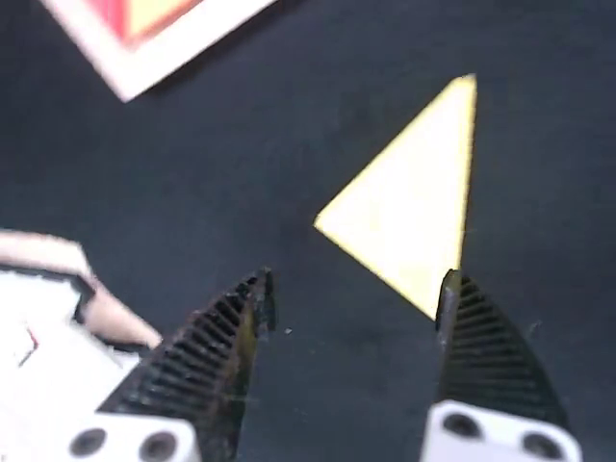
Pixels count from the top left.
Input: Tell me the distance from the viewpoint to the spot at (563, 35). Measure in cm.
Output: About 12.4cm
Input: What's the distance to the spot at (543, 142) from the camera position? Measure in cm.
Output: About 14.2cm
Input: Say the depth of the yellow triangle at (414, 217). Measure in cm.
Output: About 16.4cm
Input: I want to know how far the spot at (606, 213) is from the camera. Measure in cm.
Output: About 15.2cm
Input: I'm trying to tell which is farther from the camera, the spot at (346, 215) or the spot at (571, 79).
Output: The spot at (346, 215)
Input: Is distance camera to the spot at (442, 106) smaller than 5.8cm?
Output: No
